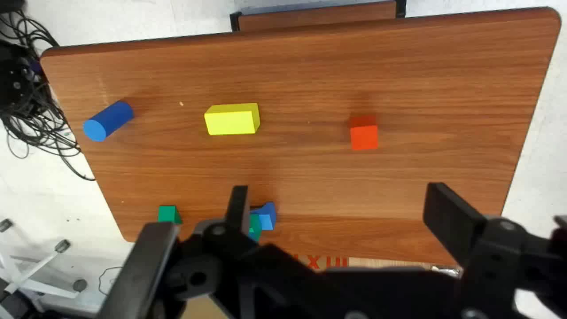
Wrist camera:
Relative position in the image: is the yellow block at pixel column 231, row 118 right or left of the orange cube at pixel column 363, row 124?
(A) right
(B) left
(B)
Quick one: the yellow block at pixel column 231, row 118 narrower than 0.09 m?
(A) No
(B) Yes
(B)
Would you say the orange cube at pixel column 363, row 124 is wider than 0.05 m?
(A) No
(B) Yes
(A)
